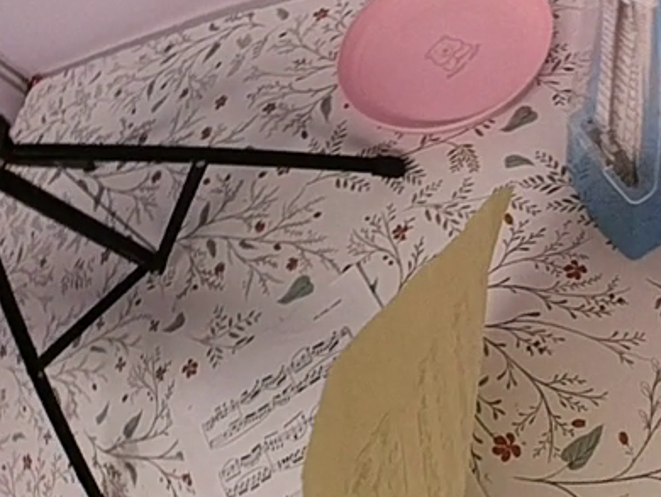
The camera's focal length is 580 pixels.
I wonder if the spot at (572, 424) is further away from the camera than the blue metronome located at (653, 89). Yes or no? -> yes
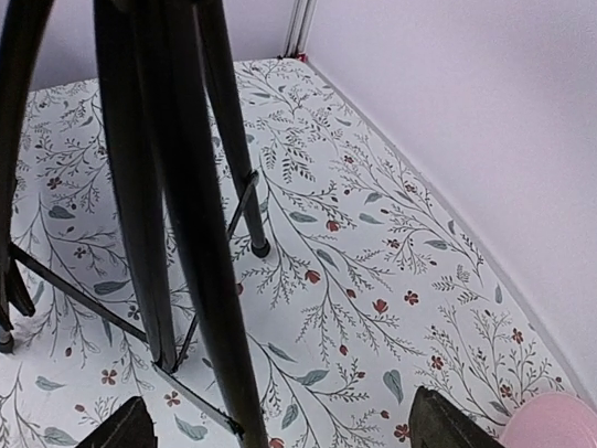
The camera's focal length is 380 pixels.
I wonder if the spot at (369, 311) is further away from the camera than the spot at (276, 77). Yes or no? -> no
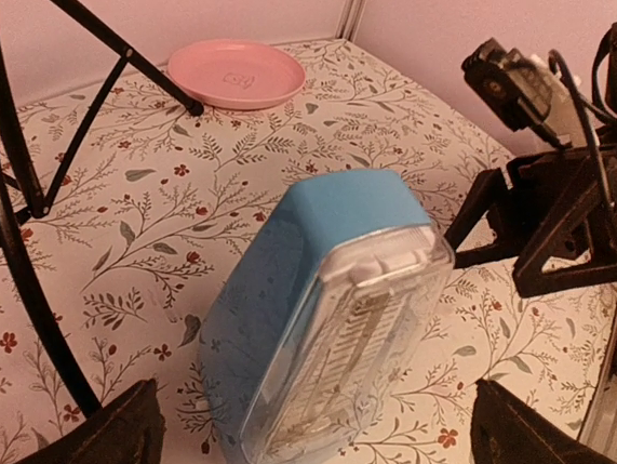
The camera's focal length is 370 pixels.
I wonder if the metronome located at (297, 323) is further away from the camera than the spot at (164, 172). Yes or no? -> no
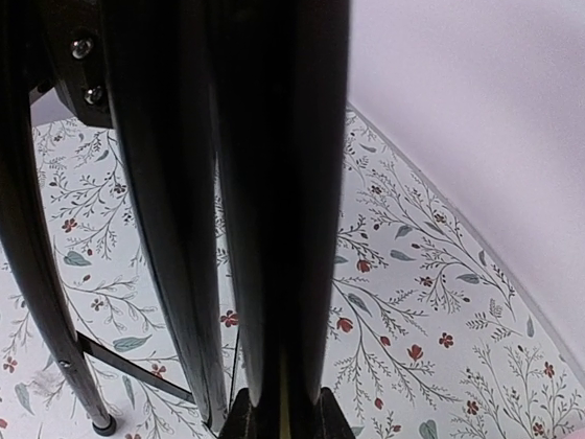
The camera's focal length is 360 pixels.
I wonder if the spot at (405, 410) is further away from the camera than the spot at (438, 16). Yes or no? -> no
